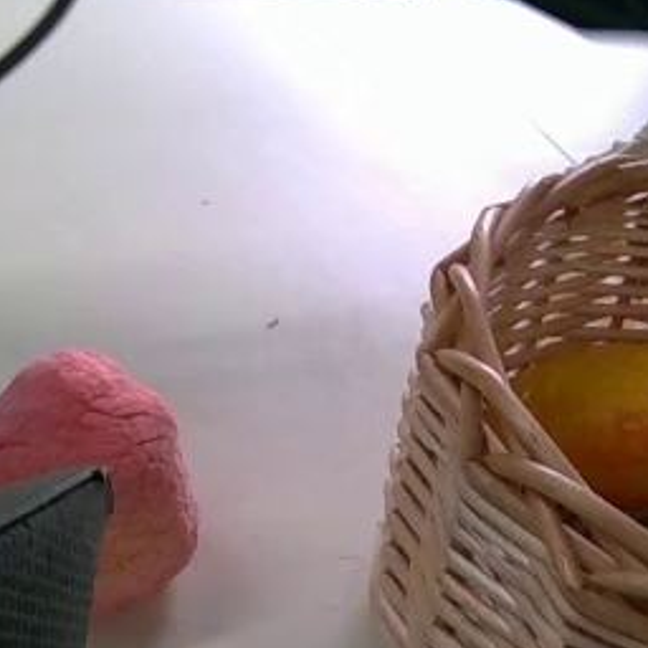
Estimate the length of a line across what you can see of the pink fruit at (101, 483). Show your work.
Real span ~ 6.1 cm
Endpoints: (0, 393), (188, 559)
Span in the image = sqrt((188 - 0)**2 + (559 - 393)**2) = 251 px
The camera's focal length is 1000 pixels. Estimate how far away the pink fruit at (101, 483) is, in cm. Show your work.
Depth = focal length * real span / span in the image = 1000 * 6.1 / 251 = 24.3 cm
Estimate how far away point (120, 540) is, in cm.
23.9
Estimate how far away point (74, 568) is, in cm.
9.1
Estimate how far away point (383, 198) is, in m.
0.465
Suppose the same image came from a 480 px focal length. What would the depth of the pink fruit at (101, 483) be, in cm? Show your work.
Depth = focal length * real span / span in the image = 480 * 6.1 / 251 = 11.7 cm
